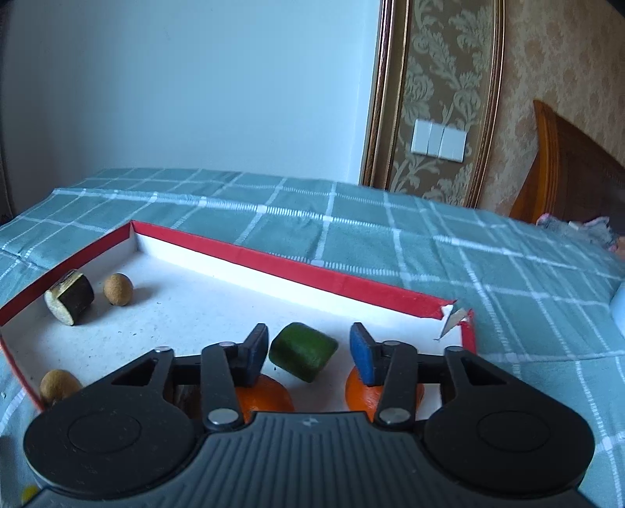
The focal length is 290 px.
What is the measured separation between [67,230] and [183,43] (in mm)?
578

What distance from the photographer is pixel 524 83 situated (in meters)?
0.663

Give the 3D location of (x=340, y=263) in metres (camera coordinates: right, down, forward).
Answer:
(0.031, 0.004, 0.302)

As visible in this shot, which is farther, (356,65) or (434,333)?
(356,65)

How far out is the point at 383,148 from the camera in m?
0.695

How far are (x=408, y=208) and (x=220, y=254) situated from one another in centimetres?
33.7

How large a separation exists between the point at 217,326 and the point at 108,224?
0.260 meters

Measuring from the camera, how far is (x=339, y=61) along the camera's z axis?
634 millimetres

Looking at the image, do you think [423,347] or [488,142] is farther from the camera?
[488,142]

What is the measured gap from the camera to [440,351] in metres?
0.198

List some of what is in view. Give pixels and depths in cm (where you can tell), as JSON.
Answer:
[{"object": "white floor", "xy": [208, 303], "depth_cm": 22.4}, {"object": "wooden headboard", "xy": [566, 184]}]

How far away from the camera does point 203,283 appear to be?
242 mm

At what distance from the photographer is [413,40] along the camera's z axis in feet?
1.808

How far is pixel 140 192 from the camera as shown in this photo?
0.410 m

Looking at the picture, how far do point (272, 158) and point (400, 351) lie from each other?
74.5cm

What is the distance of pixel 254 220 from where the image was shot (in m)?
0.369

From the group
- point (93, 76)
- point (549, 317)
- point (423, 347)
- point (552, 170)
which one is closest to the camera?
point (423, 347)

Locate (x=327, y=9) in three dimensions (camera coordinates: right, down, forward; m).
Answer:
(0.046, -0.647, 0.549)
